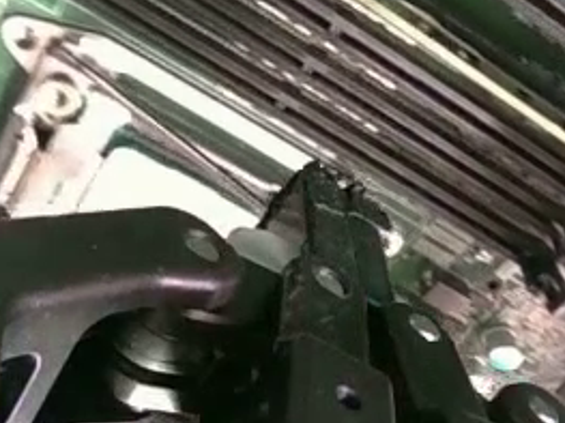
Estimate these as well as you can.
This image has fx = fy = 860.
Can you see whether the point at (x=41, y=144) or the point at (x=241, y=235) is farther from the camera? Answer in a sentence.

The point at (x=41, y=144) is deeper.

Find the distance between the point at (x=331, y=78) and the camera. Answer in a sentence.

That's 7.2 inches.

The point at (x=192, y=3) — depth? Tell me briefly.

About 6.9 inches from the camera.

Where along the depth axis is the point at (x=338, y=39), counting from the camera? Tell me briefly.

Maybe 7.0 inches.

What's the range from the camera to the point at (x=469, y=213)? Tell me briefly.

7.8 inches.

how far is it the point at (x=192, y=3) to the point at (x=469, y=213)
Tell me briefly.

Best guess: 3.1 inches.

